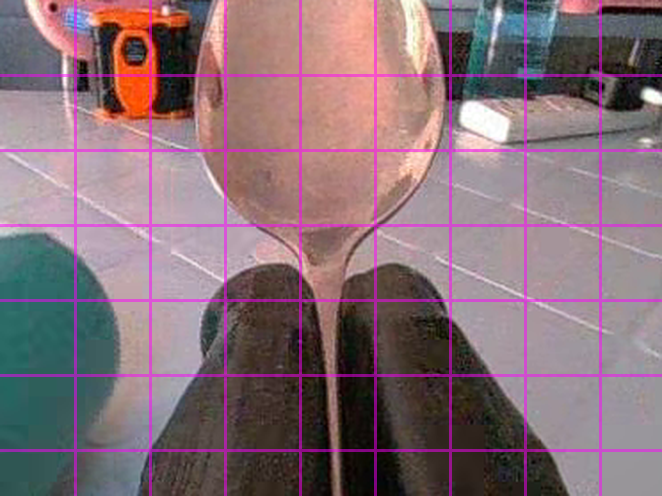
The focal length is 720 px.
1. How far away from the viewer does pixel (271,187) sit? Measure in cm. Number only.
11.5
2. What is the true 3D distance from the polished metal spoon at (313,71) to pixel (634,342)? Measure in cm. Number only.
25.7
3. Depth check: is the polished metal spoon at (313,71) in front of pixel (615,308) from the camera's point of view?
yes
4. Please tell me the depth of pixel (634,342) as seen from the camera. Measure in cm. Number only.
32.6
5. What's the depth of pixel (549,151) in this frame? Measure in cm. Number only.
58.6
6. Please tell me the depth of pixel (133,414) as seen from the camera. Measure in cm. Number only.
23.9
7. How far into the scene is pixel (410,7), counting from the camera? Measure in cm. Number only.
12.2
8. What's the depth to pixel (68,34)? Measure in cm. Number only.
61.3
